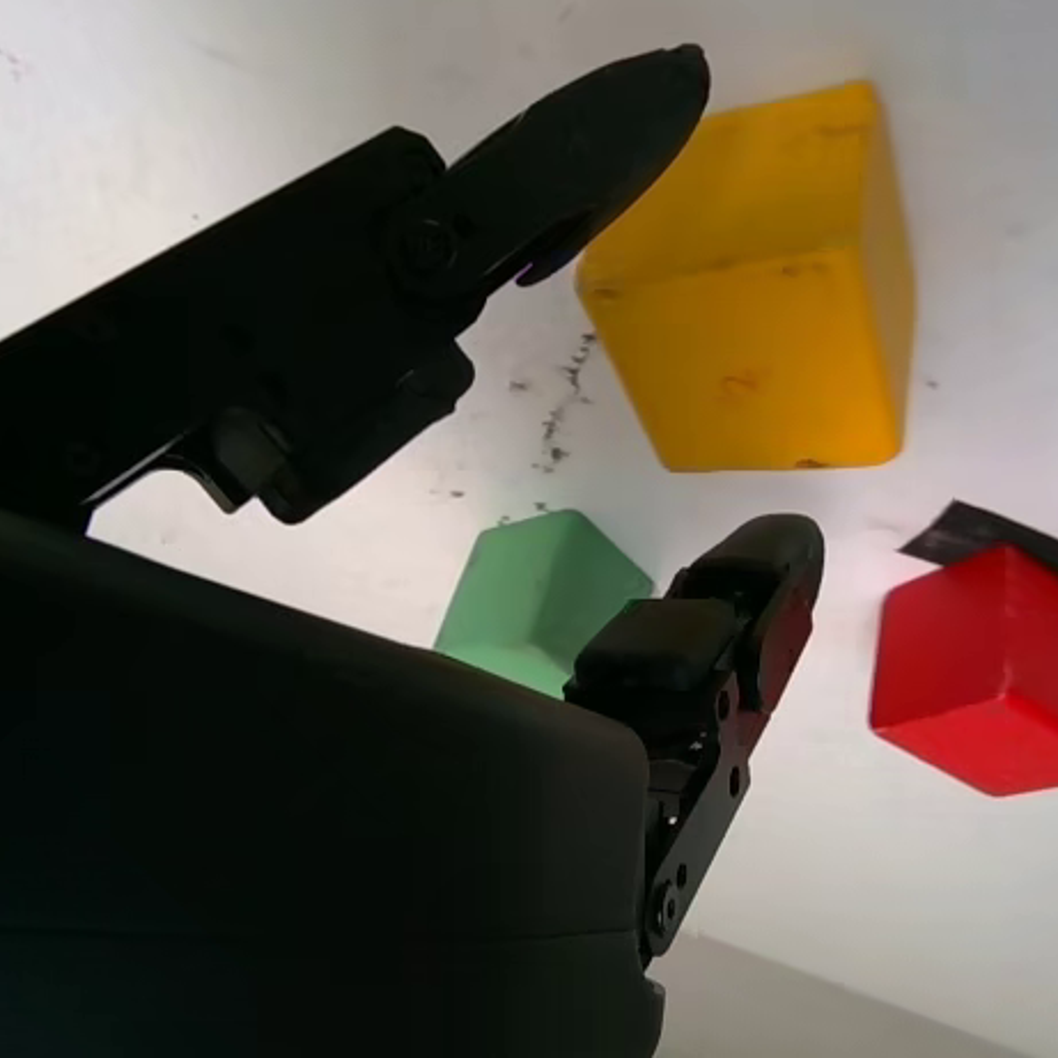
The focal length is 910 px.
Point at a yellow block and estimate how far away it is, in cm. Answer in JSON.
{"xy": [756, 276], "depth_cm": 13.7}
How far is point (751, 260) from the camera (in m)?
0.136
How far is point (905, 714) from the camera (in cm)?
24.3
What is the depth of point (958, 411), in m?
0.213
